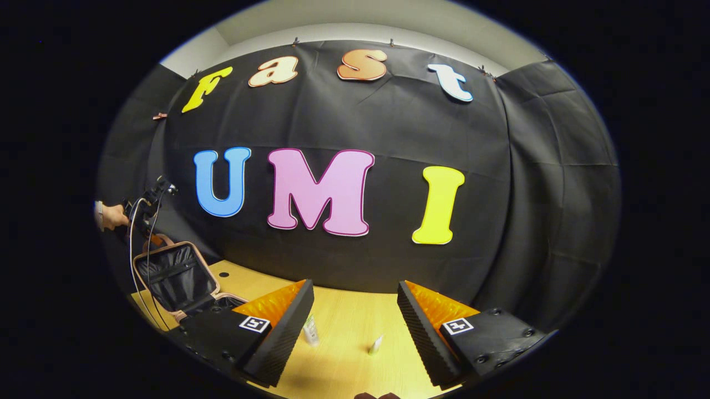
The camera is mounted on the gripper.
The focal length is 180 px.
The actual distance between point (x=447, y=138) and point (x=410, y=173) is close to 21.6 centimetres.
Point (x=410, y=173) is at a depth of 54.4 centimetres.
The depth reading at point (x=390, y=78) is 51.7 centimetres.
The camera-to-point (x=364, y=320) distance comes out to 48.2 centimetres.
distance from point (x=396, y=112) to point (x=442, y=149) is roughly 21.5 centimetres
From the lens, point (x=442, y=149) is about 53.5 centimetres away.
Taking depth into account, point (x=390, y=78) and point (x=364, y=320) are 101.1 centimetres apart.
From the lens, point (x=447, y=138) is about 53.1 centimetres away.
